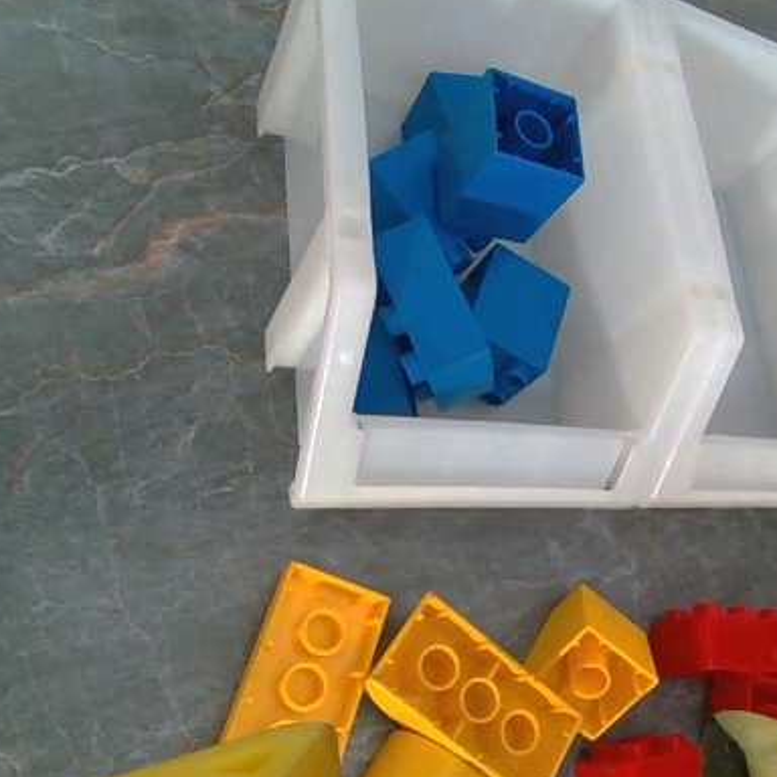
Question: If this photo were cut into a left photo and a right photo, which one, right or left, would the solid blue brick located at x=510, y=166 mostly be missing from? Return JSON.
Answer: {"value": "left"}

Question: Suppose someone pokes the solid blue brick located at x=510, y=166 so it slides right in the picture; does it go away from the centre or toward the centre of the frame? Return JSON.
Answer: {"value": "away from the centre"}

